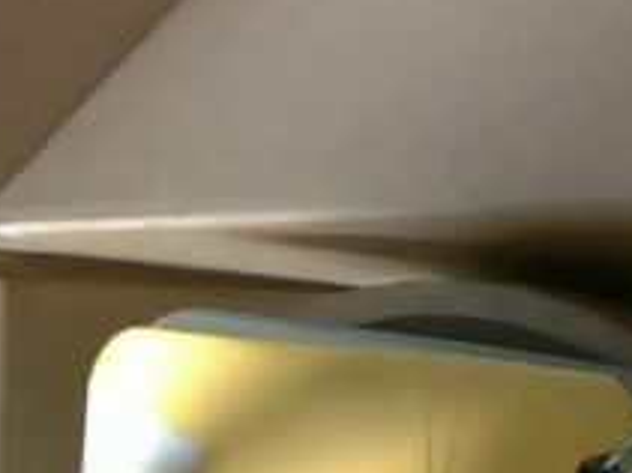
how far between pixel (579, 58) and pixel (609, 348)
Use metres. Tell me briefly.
I'd say 0.034 m.
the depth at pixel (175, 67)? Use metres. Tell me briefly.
Approximately 0.163 m.
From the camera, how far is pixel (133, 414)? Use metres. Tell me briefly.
About 0.108 m from the camera.
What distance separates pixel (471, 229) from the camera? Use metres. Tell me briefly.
The camera is 0.096 m from pixel (471, 229).
